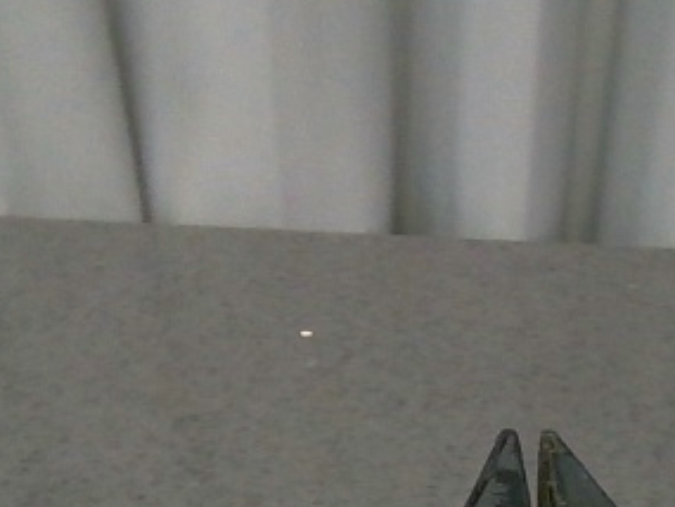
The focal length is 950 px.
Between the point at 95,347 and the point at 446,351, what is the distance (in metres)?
0.206

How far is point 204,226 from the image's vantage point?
0.677 metres

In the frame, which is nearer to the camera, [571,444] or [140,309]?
[571,444]

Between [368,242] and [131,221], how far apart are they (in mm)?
173

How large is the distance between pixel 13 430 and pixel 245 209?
228 mm

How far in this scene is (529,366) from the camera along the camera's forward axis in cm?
53.5

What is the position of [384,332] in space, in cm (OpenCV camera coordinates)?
(2.9, 4.7, 56.7)

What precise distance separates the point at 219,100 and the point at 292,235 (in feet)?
0.343

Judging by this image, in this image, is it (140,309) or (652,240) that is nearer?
(140,309)

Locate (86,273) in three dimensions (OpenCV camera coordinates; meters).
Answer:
(-0.162, 0.013, 0.634)

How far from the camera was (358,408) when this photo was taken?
51.2 cm

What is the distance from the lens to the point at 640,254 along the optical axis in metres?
0.628

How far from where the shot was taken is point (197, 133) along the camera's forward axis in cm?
64.6

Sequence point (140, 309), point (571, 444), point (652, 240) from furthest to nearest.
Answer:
point (652, 240) → point (140, 309) → point (571, 444)

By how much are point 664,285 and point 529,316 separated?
98 millimetres

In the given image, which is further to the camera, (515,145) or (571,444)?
(515,145)

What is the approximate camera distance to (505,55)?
1.933 feet

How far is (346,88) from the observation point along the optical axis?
0.609 m

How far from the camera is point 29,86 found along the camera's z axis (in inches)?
24.59

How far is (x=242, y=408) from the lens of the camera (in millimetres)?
517

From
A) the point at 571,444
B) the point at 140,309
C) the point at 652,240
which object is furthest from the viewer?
the point at 652,240

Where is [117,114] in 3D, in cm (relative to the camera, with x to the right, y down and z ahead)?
(-14.5, -9.3, 64.3)

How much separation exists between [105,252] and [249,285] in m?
0.109
